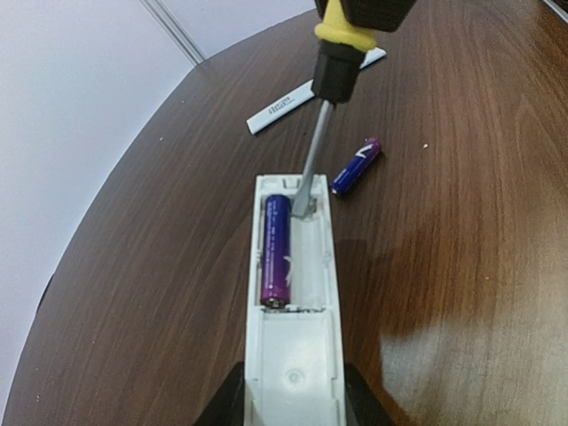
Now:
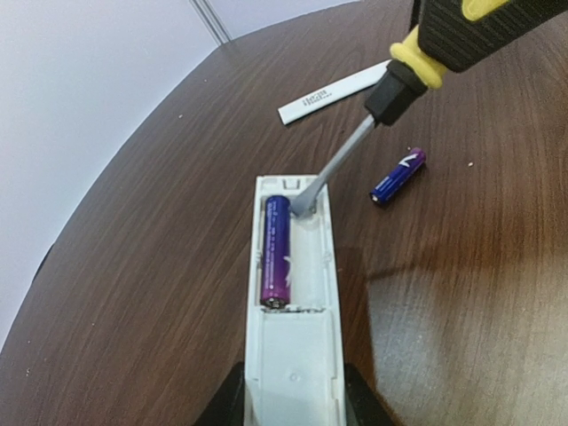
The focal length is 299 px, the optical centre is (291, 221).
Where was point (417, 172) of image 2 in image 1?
[374, 161]
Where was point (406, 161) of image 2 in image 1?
[362, 152]
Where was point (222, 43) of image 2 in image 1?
[197, 64]
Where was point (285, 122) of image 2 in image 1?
[253, 131]
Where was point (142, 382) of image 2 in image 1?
[139, 389]
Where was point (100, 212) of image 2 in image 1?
[94, 238]
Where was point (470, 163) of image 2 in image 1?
[425, 145]
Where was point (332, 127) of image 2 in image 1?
[296, 130]
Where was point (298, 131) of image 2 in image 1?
[265, 139]
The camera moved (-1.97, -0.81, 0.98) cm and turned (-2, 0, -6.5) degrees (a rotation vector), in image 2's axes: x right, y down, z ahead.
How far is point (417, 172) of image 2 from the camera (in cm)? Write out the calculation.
Match in image 1: (374, 161)
Lens distortion: too large to triangulate
Depth ≈ 16.5 cm
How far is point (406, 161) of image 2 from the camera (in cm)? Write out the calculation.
Match in image 1: (362, 152)
Lens distortion: too large to triangulate
Depth ≈ 16.1 cm
